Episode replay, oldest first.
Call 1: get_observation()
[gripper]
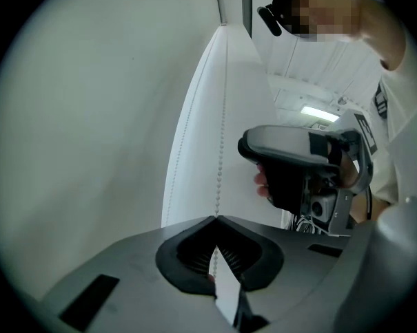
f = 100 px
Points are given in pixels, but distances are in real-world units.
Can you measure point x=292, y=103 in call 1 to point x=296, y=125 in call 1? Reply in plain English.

I'd say 69.8 centimeters.

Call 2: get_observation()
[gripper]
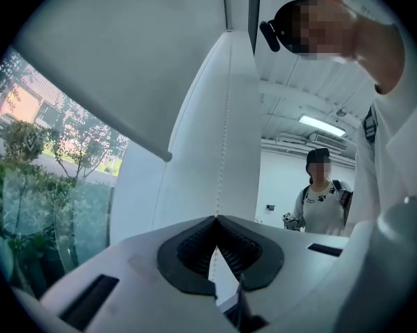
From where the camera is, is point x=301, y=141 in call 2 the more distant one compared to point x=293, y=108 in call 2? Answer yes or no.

Yes

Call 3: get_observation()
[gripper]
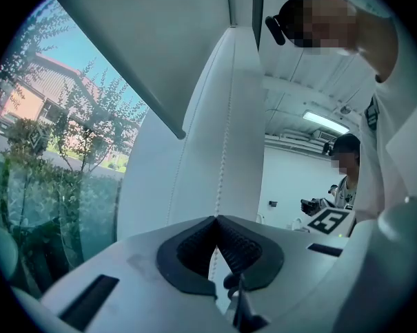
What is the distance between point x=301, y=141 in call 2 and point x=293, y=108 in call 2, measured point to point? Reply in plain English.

96.5 centimeters

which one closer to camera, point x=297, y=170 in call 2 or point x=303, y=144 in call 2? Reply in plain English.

Point x=303, y=144 in call 2 is closest.

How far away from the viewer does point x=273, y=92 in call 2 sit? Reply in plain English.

Roughly 115.1 centimeters.

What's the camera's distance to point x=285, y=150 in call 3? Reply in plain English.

Its depth is about 225.0 centimeters.

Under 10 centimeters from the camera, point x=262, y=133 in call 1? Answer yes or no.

Yes

